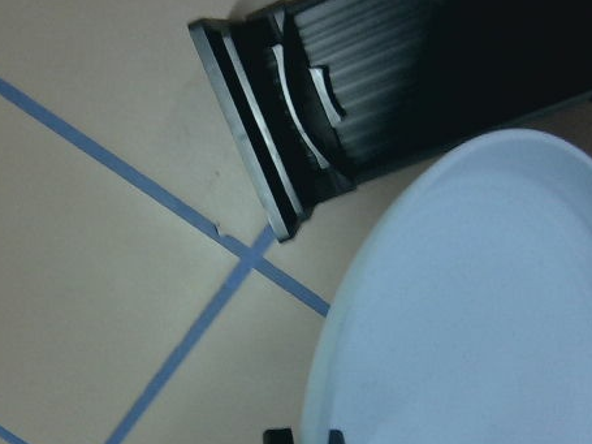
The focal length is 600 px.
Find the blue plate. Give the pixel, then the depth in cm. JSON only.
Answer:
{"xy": [500, 366], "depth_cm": 21.6}

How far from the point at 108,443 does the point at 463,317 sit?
1.122 feet

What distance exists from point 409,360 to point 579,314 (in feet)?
0.23

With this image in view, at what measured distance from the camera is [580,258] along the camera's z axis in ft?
0.74

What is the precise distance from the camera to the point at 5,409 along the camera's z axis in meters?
0.45

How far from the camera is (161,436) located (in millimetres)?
444

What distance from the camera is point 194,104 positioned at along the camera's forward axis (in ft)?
1.22

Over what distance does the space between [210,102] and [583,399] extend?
0.25 meters

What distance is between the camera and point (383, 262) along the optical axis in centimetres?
21.1

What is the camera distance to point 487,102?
0.35 metres

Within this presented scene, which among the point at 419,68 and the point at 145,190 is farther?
the point at 145,190

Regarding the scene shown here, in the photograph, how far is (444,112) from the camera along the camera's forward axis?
1.153 ft

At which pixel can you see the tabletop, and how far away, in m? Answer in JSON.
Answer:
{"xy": [33, 262], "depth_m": 0.410}

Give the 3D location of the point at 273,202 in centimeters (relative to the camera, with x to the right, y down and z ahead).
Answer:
(-1.3, -1.1, 34.1)

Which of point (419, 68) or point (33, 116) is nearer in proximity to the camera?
point (419, 68)

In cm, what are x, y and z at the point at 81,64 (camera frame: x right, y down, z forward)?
(-13.2, -9.7, 36.8)

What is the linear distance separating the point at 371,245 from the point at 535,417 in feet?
0.30

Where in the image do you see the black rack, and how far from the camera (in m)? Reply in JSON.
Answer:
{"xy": [383, 80], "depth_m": 0.348}

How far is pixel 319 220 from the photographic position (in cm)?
38.7

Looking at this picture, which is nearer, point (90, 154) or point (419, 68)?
point (419, 68)
